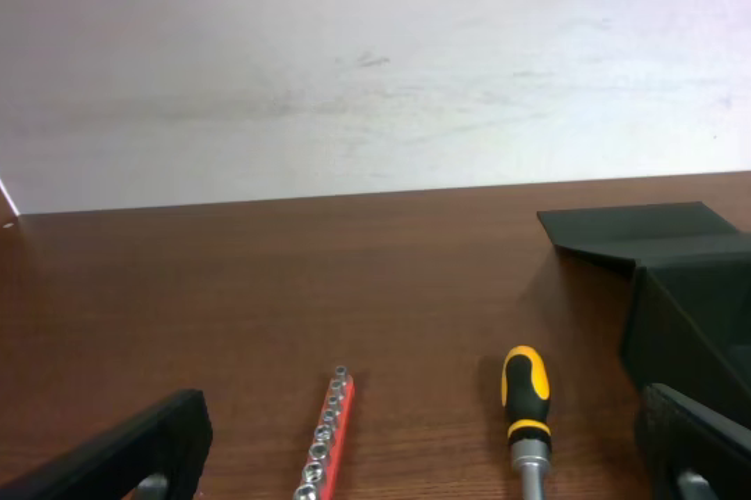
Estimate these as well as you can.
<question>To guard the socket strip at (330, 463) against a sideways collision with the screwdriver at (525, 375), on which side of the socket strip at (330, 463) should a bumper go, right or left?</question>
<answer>Right</answer>
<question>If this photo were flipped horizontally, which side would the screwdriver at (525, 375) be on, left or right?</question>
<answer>Left</answer>
